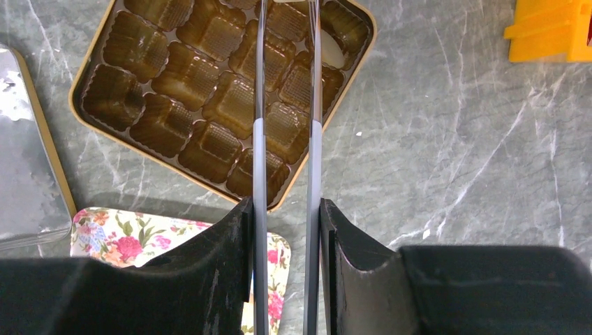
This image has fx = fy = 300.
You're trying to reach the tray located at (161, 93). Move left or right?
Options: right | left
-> left
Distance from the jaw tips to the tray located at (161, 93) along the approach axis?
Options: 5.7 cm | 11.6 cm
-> 11.6 cm
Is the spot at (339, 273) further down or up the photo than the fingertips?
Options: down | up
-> down
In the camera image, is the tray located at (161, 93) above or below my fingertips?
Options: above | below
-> above
